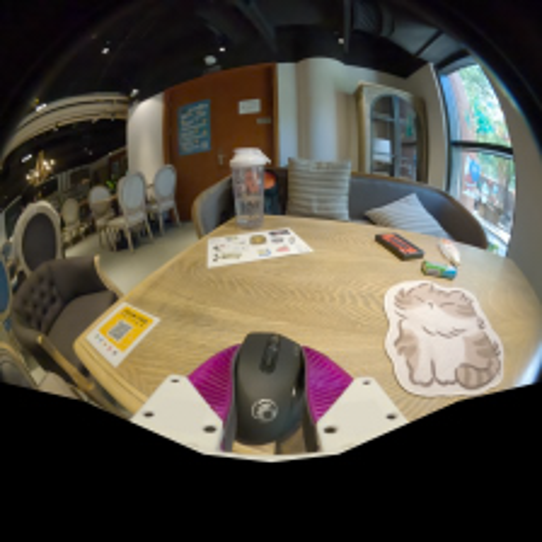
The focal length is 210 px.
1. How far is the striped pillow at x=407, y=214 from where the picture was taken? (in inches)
43.7 inches
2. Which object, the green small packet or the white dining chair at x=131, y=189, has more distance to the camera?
the white dining chair
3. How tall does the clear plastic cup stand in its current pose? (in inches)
8.4 inches
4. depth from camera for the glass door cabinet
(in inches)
64.0 inches
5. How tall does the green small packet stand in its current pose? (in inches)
0.7 inches
